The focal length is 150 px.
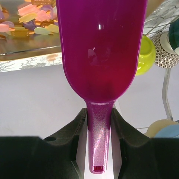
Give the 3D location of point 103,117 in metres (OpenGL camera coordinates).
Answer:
(0.012, -0.024, -0.125)

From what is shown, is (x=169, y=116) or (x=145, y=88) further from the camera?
(x=145, y=88)

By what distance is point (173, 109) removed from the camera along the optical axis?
0.588 metres

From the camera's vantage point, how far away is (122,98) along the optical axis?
31.12 inches

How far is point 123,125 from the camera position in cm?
9.3

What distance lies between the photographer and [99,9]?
0.093 meters

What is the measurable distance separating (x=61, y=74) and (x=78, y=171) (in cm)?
60.3

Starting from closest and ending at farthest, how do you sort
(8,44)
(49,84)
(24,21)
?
(24,21)
(8,44)
(49,84)

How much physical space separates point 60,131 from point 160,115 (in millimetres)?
658

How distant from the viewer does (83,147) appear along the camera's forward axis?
0.100 meters

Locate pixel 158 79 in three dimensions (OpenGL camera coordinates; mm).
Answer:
(311, 42, -631)

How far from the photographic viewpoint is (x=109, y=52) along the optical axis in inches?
4.20

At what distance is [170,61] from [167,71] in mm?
129

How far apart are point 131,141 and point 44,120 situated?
571 mm

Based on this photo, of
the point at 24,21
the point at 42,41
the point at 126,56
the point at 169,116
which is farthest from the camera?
the point at 169,116

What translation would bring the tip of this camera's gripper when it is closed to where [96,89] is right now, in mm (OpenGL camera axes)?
(-5, 21, 34)

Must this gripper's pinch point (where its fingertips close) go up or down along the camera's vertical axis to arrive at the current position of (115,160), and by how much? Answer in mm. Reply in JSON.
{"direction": "down", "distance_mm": 22}

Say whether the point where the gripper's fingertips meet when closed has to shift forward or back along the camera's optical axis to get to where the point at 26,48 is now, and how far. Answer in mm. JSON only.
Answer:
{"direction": "forward", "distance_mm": 118}

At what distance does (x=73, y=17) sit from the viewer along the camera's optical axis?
0.094 m

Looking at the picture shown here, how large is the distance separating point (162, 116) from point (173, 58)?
335 millimetres

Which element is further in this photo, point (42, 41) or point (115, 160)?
point (42, 41)

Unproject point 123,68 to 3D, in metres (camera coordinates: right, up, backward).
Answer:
(0.026, 0.016, -0.110)

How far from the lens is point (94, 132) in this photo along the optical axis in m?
0.132

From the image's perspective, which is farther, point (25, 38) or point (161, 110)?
point (161, 110)

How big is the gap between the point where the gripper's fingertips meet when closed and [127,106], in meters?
0.663

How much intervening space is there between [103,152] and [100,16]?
122 millimetres

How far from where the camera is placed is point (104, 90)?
11.5cm
